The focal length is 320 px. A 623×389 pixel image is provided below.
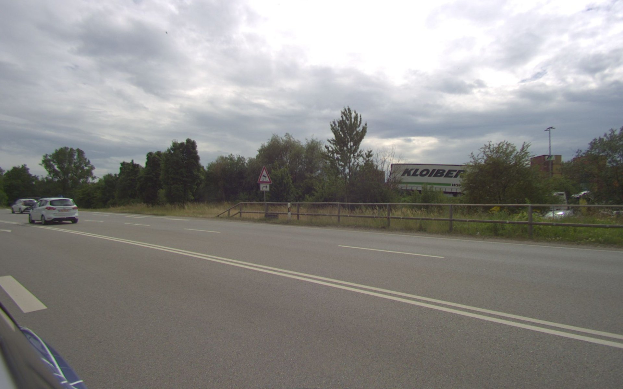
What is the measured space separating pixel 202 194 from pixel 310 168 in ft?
62.6

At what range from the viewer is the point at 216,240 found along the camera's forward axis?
11622 millimetres

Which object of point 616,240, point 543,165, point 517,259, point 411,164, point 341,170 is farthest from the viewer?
point 411,164

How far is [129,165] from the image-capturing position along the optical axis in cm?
6267

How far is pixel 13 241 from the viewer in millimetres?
11855

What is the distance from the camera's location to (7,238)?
12598 mm

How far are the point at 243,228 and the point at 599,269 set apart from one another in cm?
1299

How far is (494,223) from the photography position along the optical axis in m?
12.1

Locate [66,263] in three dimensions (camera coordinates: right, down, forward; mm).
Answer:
(-5547, 1570, 7468)

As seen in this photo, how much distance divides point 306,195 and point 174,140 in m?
17.5

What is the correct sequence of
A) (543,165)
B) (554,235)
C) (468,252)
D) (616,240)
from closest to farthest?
(468,252) → (616,240) → (554,235) → (543,165)

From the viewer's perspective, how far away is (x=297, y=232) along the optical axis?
1350 centimetres

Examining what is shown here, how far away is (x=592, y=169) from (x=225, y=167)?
39.9 meters

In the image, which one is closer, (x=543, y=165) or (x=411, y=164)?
(x=543, y=165)

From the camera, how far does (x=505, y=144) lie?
18.6 meters

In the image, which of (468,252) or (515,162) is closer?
(468,252)

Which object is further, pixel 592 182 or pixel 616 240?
pixel 592 182

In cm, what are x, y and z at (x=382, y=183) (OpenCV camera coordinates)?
(619, -79, 2645)

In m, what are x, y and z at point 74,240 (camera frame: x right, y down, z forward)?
(-8.57, 1.67, 11.93)

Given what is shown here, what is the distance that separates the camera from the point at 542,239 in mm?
10328

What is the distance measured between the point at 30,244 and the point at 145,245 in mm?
4160

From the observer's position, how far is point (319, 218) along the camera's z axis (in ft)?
60.5

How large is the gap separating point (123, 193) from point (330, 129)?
41985 mm
